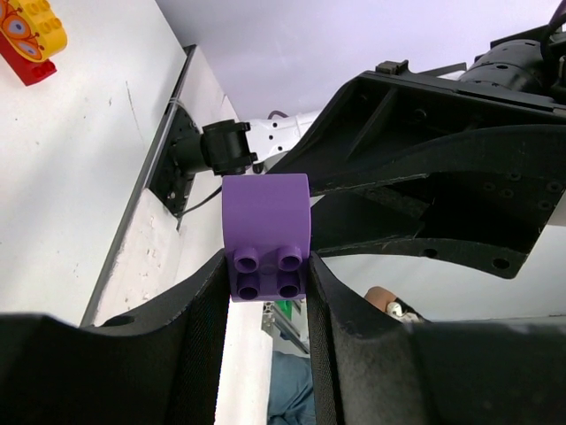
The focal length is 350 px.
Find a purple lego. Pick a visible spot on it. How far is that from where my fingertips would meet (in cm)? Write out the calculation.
Where the fingertips would meet: at (268, 255), depth ~ 14.9 cm
Purple lego: at (266, 208), depth ~ 12.2 cm
Ahead = object depth - fingertip depth = 12.2 - 14.9 = -2.7 cm
Right of the fingertips ~ 0.1 cm
Down from the fingertips ~ -2.0 cm
Straight-line distance = sqrt(ahead**2 + right**2 + down**2) = sqrt((-2.7)**2 + 0.1**2 + (-2.0)**2) = 3.4 cm
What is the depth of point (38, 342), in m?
0.036
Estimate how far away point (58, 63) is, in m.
0.401
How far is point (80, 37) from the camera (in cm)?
43.7
